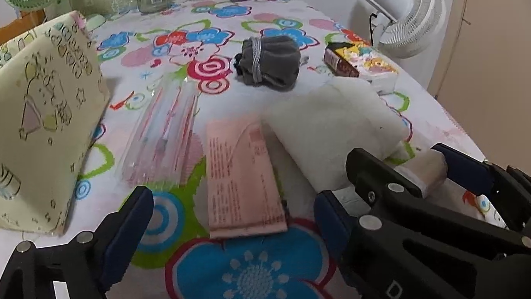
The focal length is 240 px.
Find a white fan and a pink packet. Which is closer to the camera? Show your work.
White fan: at (412, 10), depth ≈ 47.2 cm
Pink packet: at (245, 205), depth ≈ 12.0 cm
Comparison: 12.0 < 47.2
Answer: pink packet
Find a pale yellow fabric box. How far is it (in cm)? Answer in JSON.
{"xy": [44, 102], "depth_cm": 11.2}
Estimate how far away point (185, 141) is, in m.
0.163
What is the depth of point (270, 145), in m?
0.161
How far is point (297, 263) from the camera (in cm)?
10.0
